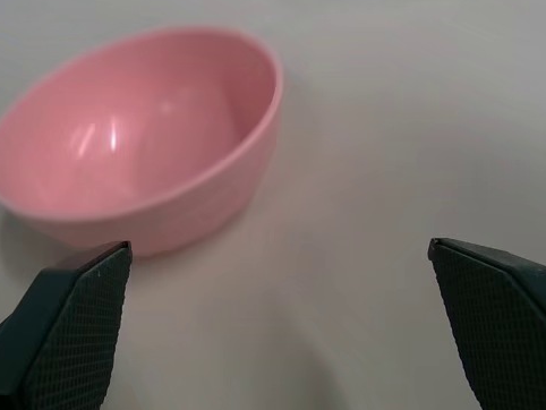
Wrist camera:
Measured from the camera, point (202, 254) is 8.2in away.
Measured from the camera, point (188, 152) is 9.8in away.
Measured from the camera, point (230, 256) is 8.1in away.
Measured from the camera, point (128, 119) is 10.5in away.
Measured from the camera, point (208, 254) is 8.2in away.
